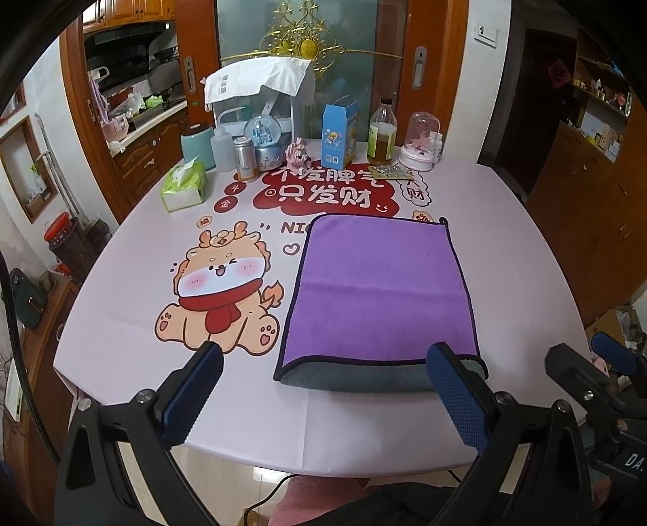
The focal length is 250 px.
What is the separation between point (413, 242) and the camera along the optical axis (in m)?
0.447

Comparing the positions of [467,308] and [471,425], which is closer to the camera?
[471,425]

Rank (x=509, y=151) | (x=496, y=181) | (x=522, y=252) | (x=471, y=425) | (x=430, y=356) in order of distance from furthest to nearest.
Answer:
(x=509, y=151)
(x=496, y=181)
(x=522, y=252)
(x=430, y=356)
(x=471, y=425)

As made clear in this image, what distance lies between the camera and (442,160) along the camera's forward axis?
71.2cm

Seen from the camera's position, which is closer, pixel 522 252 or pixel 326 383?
pixel 326 383

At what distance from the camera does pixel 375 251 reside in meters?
0.430

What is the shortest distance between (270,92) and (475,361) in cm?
75.5

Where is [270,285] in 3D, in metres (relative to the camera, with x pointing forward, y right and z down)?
(0.389, -0.081, 0.017)

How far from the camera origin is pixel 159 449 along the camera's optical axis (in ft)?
0.142

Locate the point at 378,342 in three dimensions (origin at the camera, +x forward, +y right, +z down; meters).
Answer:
(0.326, 0.078, 0.094)

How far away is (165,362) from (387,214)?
49.7 cm

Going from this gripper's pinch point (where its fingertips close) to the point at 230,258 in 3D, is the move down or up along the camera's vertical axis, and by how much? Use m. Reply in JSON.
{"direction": "up", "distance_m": 0.062}

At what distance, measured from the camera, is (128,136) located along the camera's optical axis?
1.026m

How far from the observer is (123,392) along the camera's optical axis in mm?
257

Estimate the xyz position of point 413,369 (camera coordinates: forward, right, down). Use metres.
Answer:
(0.294, 0.121, 0.125)

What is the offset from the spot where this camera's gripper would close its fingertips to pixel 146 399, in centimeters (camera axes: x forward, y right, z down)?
(-6.8, -6.1, 0.9)

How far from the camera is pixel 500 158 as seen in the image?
7.896 feet

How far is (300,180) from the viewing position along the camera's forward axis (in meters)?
0.585

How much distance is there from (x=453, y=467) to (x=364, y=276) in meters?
0.323

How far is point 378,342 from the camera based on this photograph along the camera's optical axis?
0.326 m

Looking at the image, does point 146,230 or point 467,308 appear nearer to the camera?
point 467,308

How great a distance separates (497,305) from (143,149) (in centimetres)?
191.8

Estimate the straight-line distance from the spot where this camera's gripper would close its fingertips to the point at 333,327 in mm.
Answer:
214

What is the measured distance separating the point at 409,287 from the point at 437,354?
0.299 metres

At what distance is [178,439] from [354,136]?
2.313ft

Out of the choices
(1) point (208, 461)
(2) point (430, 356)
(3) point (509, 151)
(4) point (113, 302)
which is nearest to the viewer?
(2) point (430, 356)

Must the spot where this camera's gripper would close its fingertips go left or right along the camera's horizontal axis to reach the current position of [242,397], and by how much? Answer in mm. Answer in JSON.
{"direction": "left", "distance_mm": 102}
